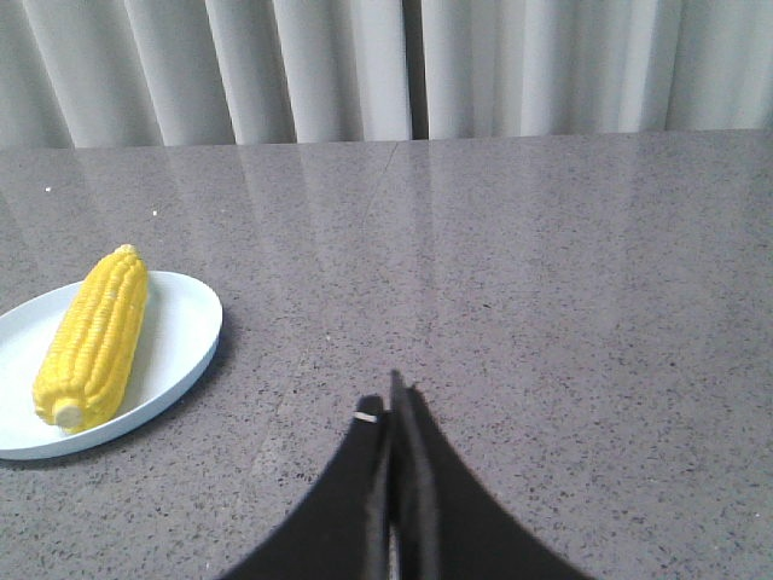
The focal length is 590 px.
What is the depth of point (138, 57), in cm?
78.4
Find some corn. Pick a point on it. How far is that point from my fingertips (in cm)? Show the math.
Where the fingertips would meet: pixel (397, 439), depth ≈ 11.7 cm
Corn: pixel (79, 387), depth ≈ 34.1 cm
Forward = object depth - fingertip depth = 34.1 - 11.7 = 22.4 cm
Right of the fingertips ≈ -17.6 cm
Down from the fingertips ≈ 3.1 cm
Distance = √(forward² + right² + down²) = √(22.4² + (-17.6)² + 3.1²) = 28.7 cm
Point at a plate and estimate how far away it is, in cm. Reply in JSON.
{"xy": [184, 311], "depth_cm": 45.3}
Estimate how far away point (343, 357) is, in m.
0.401
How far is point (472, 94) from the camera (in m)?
0.737
